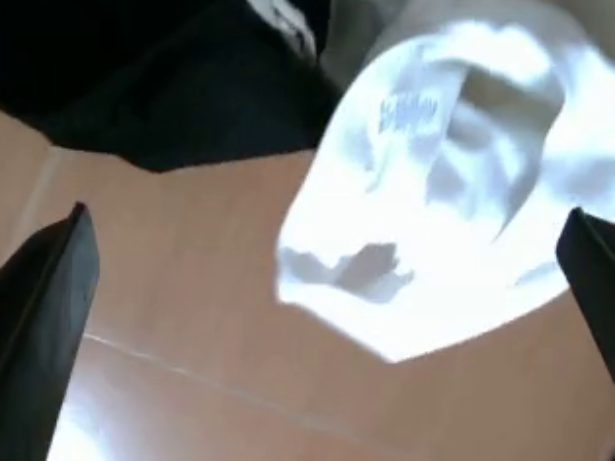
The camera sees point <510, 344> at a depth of 0.80 metres.
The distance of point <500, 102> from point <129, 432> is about 0.55 metres.
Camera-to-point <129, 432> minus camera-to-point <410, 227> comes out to 0.33 metres.
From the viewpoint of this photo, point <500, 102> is 0.37 metres away.
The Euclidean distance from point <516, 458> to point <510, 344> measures 0.16 metres.
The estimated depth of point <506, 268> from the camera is 0.38 metres.
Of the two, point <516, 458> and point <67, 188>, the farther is point <516, 458>.
